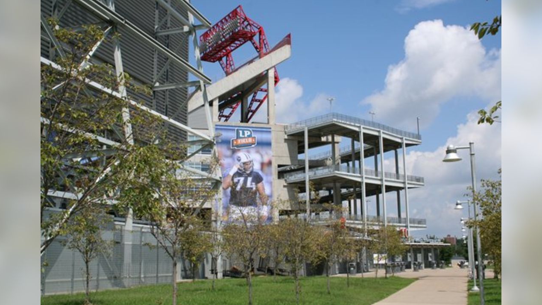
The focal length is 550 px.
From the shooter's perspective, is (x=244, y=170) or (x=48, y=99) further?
(x=244, y=170)

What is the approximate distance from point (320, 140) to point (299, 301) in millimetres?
52470

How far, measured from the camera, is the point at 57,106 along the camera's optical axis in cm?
743

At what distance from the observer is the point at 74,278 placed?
26718 millimetres

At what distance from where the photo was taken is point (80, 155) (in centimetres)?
937

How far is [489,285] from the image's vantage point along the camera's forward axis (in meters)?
32.9

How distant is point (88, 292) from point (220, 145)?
45.1m

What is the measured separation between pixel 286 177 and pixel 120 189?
62165 mm

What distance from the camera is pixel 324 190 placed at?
7643 cm

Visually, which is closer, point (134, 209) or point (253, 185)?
point (134, 209)

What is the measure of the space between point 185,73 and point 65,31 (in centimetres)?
3395

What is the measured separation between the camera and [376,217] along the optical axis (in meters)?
66.6

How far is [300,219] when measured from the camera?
27606 millimetres

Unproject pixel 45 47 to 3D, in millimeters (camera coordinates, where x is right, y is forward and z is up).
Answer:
(-10421, 25586, 4845)

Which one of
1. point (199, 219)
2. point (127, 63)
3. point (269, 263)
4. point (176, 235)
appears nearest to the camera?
point (176, 235)

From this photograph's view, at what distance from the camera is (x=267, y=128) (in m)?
68.1

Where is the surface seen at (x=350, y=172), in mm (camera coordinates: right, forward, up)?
(9646, 67182, -2464)

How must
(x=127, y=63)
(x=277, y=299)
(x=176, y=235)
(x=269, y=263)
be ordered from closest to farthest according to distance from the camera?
1. (x=176, y=235)
2. (x=277, y=299)
3. (x=127, y=63)
4. (x=269, y=263)

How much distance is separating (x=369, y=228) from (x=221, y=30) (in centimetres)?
3271

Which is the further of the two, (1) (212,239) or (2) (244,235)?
(1) (212,239)

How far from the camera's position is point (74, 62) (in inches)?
333

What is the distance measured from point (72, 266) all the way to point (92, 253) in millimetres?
4240

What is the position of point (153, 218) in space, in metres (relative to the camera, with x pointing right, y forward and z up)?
(-2.70, 12.71, -1.52)
